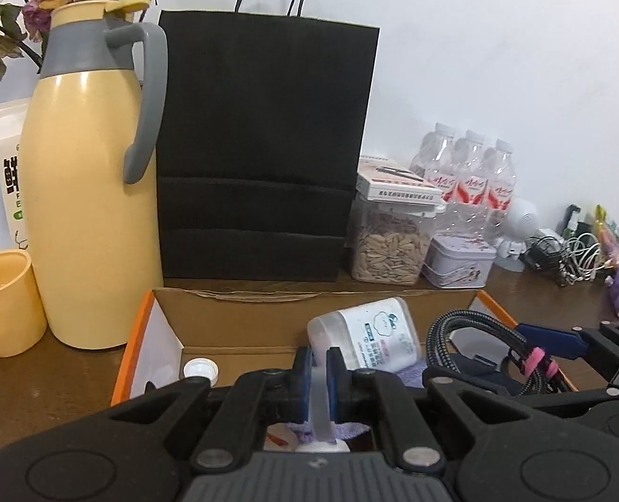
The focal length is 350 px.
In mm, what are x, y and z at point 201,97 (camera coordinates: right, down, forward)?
(-120, -171, 355)

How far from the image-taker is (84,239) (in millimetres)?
246

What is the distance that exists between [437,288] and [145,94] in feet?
1.43

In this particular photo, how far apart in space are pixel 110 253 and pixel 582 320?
653 millimetres

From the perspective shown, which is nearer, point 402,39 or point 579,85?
point 402,39

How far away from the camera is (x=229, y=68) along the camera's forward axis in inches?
13.68

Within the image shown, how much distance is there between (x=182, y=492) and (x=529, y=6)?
29.51 inches

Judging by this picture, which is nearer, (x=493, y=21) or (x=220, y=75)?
(x=220, y=75)

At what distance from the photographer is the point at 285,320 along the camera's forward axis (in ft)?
1.02

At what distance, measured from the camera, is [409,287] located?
1.556 ft

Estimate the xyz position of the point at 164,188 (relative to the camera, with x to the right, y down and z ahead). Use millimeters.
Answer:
(-169, -74, 385)

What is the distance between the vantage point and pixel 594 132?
563mm

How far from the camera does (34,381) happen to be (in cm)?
23.2

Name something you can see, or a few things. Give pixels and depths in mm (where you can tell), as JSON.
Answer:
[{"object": "thin translucent strip", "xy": [321, 413]}, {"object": "yellow jug", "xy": [84, 188], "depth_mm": 232}, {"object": "open cardboard box", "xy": [245, 318], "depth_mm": 302}, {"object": "small white cap", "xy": [199, 370]}, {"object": "white bottle", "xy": [368, 335], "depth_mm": 272}, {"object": "small tin", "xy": [458, 262], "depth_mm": 471}]

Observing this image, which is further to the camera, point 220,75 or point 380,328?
point 220,75

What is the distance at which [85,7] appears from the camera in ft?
0.61

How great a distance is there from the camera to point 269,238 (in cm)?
43.0

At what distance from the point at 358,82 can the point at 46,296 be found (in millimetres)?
389
